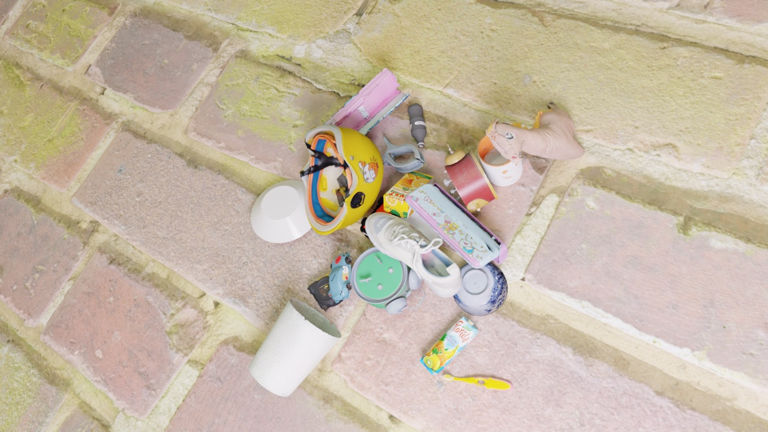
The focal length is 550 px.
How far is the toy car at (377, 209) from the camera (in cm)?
121.2
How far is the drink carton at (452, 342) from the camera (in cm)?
107.3
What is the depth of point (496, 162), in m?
1.10
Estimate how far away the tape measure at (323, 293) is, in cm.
119.8
